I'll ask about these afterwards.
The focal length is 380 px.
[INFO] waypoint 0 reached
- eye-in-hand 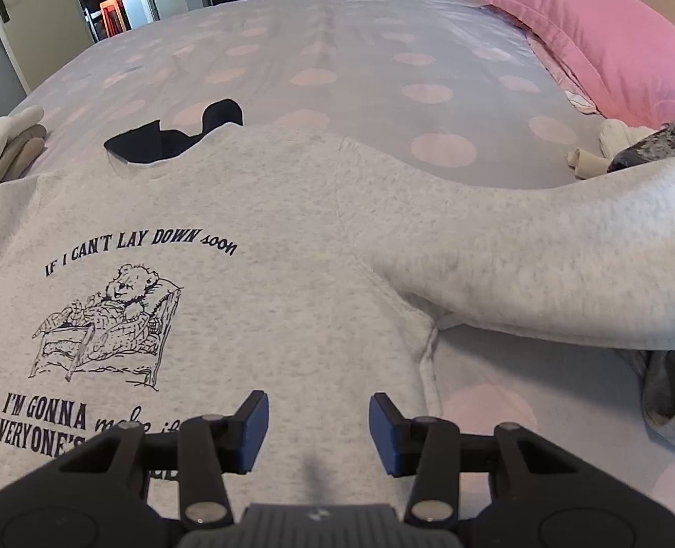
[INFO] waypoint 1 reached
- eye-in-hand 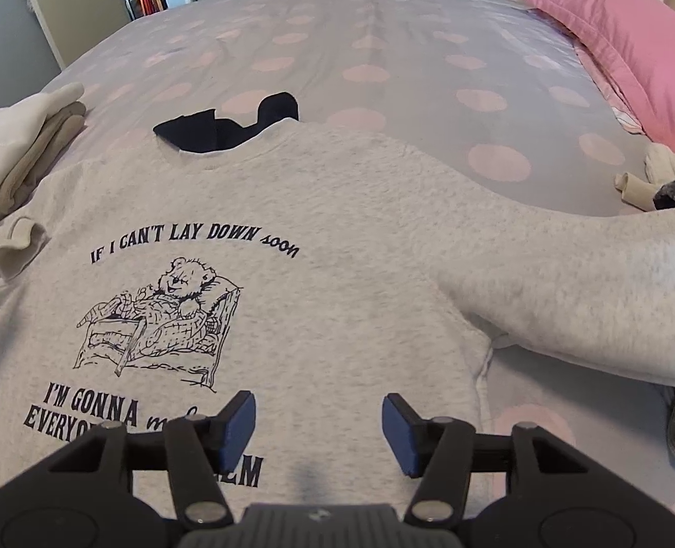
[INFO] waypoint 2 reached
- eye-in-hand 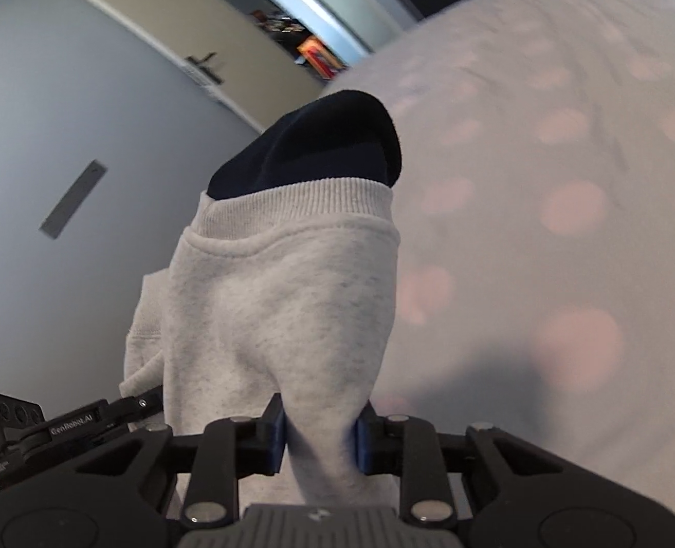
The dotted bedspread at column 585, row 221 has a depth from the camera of 303 mm.
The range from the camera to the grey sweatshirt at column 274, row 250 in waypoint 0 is 297 mm.
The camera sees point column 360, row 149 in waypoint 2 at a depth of 144 mm.
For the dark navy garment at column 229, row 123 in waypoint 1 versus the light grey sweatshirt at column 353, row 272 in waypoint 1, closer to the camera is the light grey sweatshirt.
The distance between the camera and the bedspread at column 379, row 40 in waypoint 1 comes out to 635 mm.
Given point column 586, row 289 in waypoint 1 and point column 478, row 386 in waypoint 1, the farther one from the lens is point column 478, row 386 in waypoint 1.
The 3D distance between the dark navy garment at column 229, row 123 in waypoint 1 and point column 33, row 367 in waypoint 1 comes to 326 mm.
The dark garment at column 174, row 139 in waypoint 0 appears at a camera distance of 391 mm.
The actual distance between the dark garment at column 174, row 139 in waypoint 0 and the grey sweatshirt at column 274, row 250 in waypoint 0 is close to 214 mm.
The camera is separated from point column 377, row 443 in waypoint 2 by 95 mm.
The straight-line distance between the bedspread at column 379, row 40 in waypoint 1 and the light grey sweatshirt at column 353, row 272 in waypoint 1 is 563 mm.
